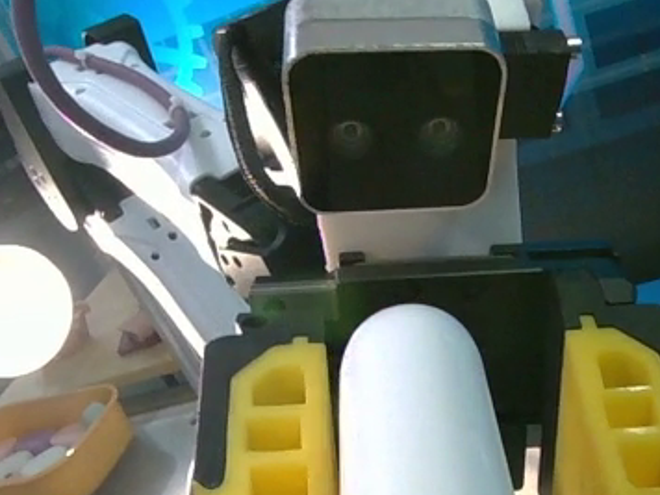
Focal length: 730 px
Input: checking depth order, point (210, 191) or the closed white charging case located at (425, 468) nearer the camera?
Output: the closed white charging case located at (425, 468)
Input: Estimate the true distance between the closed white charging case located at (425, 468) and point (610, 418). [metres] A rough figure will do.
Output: 0.07 metres
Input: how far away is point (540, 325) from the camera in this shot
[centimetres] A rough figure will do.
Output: 17 centimetres
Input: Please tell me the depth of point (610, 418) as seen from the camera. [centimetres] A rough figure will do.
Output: 14 centimetres
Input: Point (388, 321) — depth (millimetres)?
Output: 107 millimetres
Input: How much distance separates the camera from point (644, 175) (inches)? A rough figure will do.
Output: 29 inches
